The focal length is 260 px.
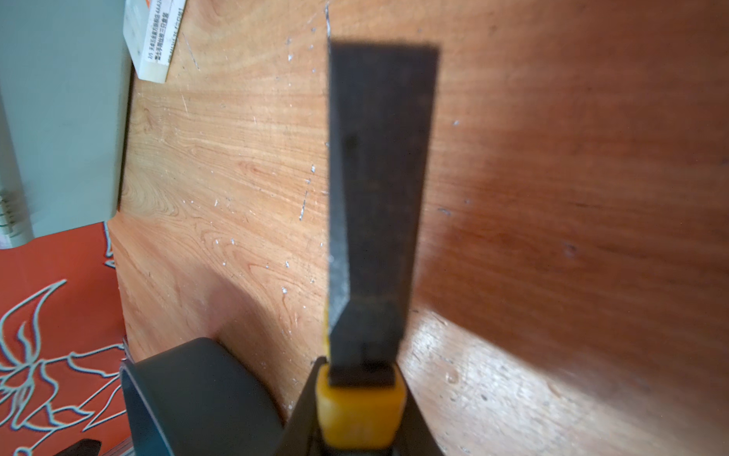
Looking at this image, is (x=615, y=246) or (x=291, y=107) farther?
(x=291, y=107)

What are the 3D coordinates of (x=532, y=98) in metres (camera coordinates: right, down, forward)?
(0.049, -0.035, 0.077)

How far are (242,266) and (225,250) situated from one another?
0.99 inches

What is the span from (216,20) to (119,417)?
890mm

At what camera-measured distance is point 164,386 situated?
0.594 feet

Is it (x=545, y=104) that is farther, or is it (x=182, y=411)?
(x=182, y=411)

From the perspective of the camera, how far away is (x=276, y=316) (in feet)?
0.598

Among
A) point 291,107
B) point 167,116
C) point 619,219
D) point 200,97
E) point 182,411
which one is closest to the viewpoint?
point 619,219

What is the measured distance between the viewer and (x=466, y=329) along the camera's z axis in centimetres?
10.2

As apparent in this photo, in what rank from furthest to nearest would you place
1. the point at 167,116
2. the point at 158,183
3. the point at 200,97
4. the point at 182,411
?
the point at 158,183
the point at 167,116
the point at 200,97
the point at 182,411

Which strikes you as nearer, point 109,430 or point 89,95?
point 89,95

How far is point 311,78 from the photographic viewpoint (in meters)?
0.125

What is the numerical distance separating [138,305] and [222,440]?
40.7 centimetres

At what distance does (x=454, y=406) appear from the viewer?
0.111 metres

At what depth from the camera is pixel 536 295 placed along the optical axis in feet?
0.284

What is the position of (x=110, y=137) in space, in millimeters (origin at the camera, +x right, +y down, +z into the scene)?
(-293, -98, 286)

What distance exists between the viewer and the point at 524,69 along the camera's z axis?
0.077m

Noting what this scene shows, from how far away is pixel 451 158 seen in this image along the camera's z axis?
0.304 feet

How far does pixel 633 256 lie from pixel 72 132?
42.7cm

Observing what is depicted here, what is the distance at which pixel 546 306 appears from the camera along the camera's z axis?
0.085 m

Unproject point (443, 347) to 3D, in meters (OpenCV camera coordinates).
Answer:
(0.032, 0.045, 0.109)

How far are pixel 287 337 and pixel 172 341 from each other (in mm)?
280
